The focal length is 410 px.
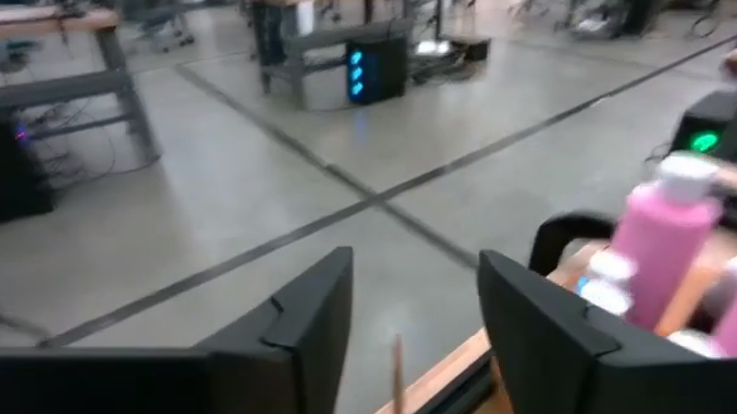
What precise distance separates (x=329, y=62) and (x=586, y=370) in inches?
130.19

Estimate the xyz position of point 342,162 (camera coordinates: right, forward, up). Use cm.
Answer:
(-15.5, 242.0, 26.1)

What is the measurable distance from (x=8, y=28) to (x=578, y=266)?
2577 mm

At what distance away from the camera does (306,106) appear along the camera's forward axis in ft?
10.542

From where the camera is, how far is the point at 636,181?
2.126 metres

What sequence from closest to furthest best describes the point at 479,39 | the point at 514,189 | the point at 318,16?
the point at 514,189 → the point at 318,16 → the point at 479,39

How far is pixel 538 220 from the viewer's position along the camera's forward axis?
1.883 m

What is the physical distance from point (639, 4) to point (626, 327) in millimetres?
5821

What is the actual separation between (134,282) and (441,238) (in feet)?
4.174

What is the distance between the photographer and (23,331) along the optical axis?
1301 millimetres

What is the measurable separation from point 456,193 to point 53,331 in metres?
1.766

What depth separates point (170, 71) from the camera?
4.170 m

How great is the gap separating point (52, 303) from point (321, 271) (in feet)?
6.253

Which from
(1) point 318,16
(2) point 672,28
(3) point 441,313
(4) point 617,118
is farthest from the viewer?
(2) point 672,28

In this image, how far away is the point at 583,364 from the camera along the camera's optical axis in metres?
0.060

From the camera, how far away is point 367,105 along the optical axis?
3.204 metres

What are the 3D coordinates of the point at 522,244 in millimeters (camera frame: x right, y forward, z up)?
(662, 1738, -162)

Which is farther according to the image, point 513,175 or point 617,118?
point 617,118

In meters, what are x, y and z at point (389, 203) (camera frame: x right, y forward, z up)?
(0.108, 2.053, 0.020)

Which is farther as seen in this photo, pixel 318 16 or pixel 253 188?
pixel 318 16

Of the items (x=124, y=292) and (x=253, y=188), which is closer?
(x=124, y=292)

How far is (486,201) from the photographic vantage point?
2.033 metres

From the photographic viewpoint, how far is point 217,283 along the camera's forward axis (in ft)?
5.305
